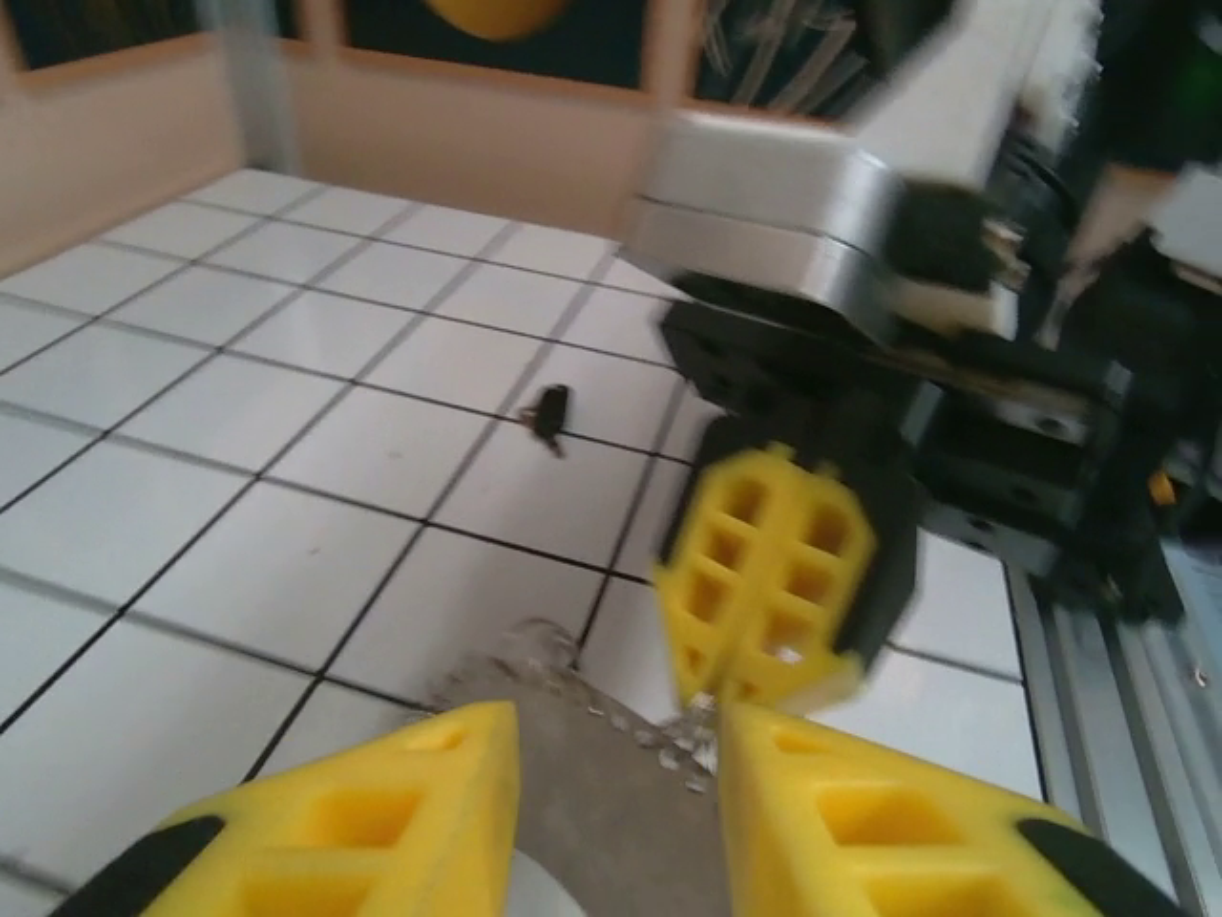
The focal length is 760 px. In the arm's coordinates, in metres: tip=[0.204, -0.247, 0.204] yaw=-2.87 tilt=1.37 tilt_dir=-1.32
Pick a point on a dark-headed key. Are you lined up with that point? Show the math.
Dark-headed key: pixel (554, 413)
Spot straight below the gripper: below the picture
Error right in the picture: about -0.022 m
Error up in the picture: about 0.331 m
Picture right, in the arm's axes = (cos(yaw), sin(yaw)) = (cos(-2.87), sin(-2.87)) = (-0.963, -0.268)
Picture up, in the arm's axes = (-sin(yaw), cos(yaw)) = (0.268, -0.963)
Move = error right * picture right + error up * picture up = -0.022 * (-0.963, -0.268) + 0.331 * (0.268, -0.963) = (0.110, -0.313) m
New position = tip + move = (0.204, -0.247) + (0.110, -0.313) = (0.314, -0.560) m
Distance to move = sqrt(0.110^2 + (-0.313)^2) = 0.332 m
Lined up (within 0.02 m)? 0.332 >= 0.02, so no
